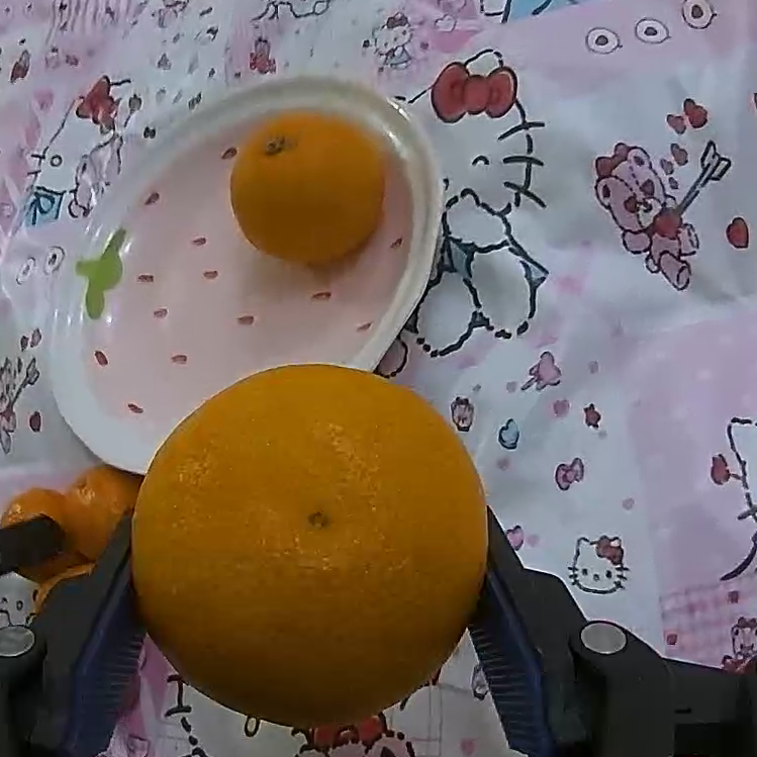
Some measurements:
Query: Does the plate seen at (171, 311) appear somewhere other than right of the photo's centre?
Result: Yes
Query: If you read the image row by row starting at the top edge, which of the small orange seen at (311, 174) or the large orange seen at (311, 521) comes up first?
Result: The small orange
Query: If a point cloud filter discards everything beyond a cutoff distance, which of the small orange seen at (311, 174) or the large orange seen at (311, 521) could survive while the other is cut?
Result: The large orange
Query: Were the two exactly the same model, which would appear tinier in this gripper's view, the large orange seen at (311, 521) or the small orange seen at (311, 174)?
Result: The small orange
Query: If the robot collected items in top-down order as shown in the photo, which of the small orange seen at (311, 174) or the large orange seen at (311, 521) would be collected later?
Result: The large orange
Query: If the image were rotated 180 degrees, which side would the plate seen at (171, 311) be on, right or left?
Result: Right
